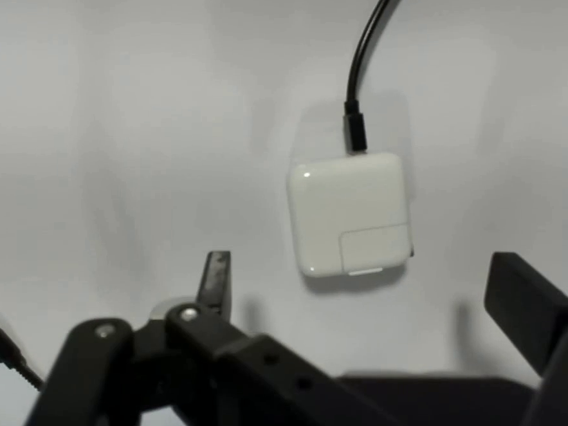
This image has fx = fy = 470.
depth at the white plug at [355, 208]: 18.8 cm
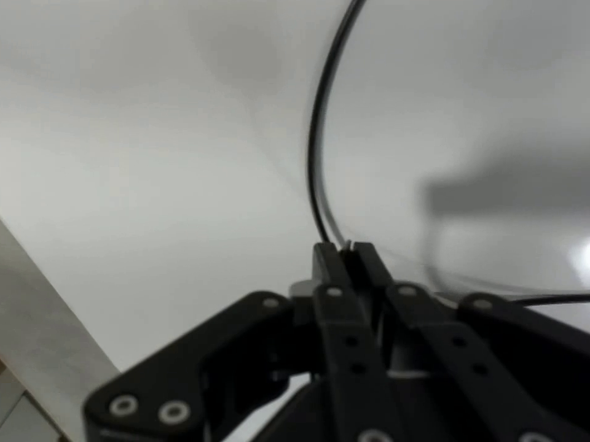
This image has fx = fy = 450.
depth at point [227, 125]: 21.8 cm
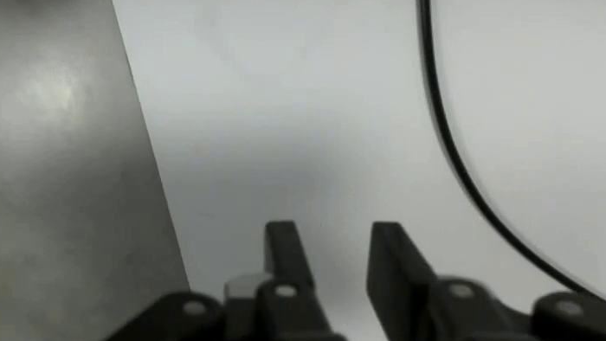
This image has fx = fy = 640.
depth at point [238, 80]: 28.1 cm
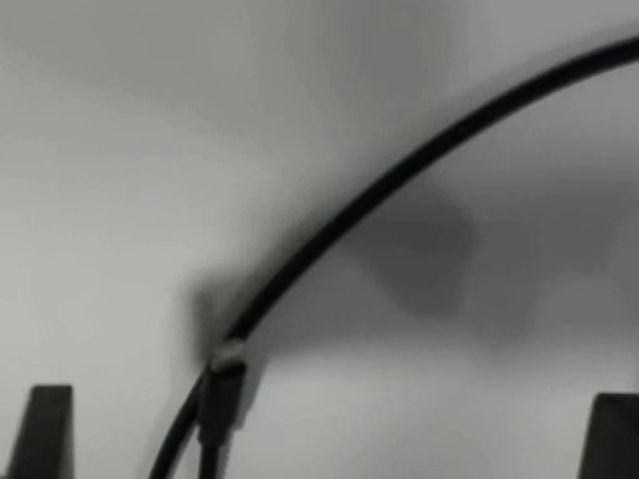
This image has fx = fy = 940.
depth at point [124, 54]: 16.9 cm
